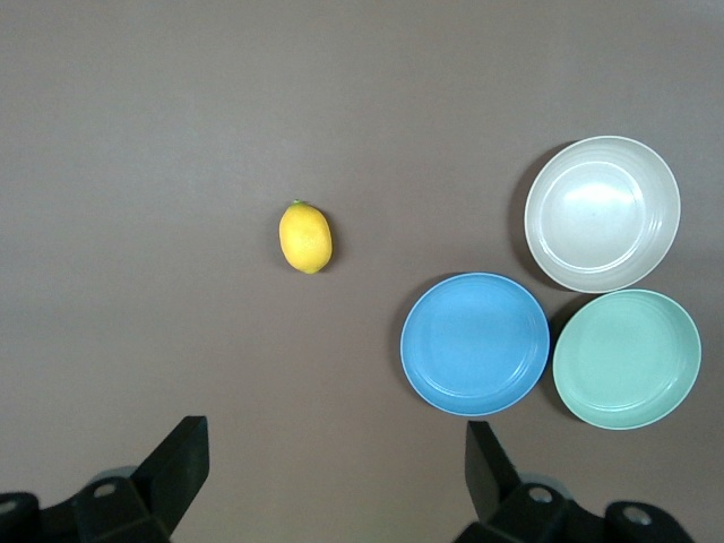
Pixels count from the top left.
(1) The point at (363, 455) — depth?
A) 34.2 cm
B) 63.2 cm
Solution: B
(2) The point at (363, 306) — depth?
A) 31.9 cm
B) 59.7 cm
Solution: B
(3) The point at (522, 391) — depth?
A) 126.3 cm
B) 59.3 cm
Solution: B
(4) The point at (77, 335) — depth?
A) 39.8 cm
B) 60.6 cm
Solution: B
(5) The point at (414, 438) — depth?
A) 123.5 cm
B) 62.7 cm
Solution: B
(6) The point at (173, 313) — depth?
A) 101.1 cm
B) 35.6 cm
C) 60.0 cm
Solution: C
